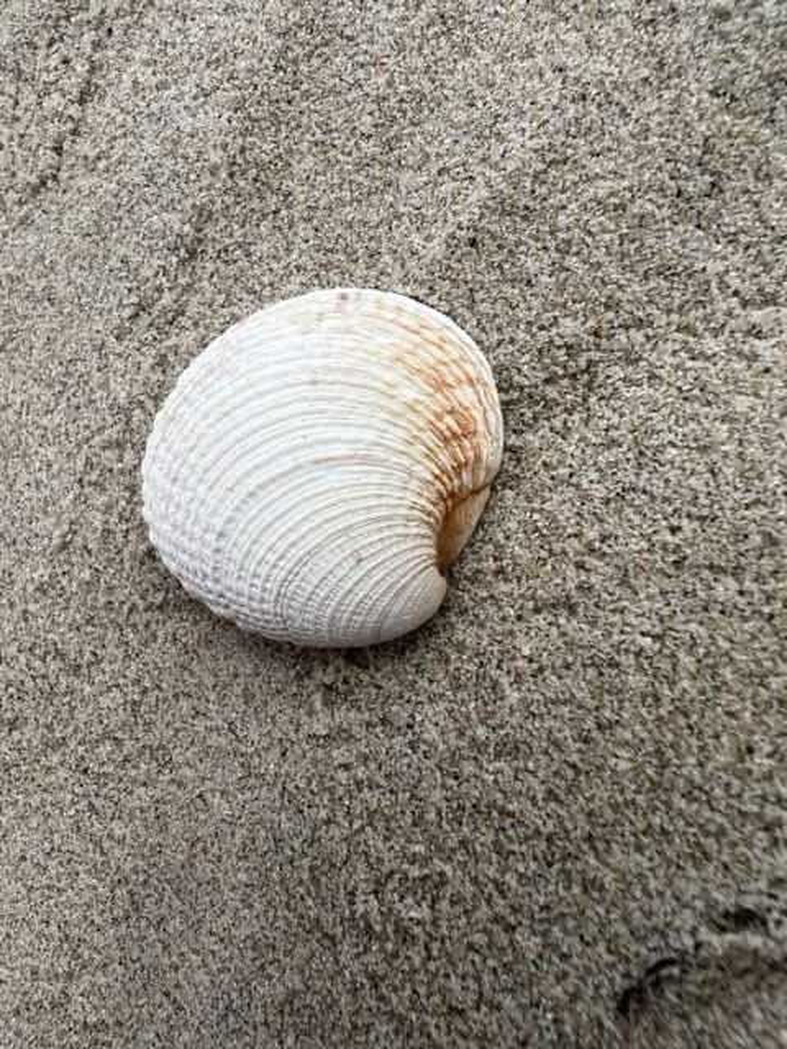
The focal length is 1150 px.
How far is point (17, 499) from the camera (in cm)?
16.0
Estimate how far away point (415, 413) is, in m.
0.13
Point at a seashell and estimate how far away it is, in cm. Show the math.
Position in the image: (323, 466)
Edges: (202, 600), (451, 322)
Apparent size = √((451 - 202)² + (600 - 322)²) = 373 px
Real size ≈ 4.4 cm
Distance = focal length · real size / apparent size = 1150 · 4.4 / 373 = 13.6 cm
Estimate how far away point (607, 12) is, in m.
0.14
